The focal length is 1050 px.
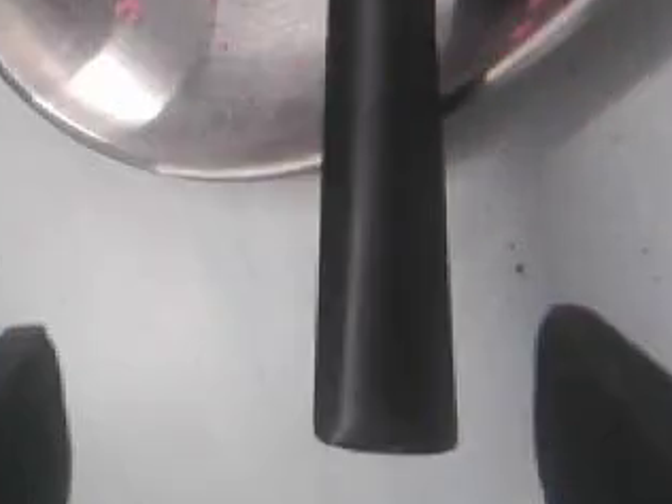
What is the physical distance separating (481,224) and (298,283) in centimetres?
4.5

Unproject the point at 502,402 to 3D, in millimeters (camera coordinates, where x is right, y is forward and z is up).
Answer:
(29, 189, -26)

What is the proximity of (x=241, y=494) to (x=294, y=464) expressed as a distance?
0.056 feet

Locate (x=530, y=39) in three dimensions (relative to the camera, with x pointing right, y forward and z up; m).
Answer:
(0.032, 0.171, 0.035)

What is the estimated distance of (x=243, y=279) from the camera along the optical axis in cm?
22.8

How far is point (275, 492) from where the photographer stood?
0.23 meters

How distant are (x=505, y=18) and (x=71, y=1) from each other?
12.2 cm

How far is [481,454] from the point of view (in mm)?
94

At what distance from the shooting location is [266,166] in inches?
8.02

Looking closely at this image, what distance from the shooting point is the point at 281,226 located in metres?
0.22

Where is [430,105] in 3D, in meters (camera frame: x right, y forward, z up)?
(0.014, 0.152, 0.021)

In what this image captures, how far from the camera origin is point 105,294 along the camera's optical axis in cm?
25.6

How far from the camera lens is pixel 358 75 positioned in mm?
152

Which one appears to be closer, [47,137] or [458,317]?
[458,317]

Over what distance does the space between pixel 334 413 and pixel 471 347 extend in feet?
0.19

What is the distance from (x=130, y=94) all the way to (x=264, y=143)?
0.05m

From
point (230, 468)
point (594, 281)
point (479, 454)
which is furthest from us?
point (230, 468)

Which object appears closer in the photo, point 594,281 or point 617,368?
point 617,368

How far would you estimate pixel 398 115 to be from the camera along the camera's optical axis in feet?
0.49

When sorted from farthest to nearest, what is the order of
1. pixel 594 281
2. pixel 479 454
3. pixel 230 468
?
pixel 230 468, pixel 594 281, pixel 479 454

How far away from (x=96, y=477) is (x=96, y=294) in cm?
16.8

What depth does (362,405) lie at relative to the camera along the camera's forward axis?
0.460 ft
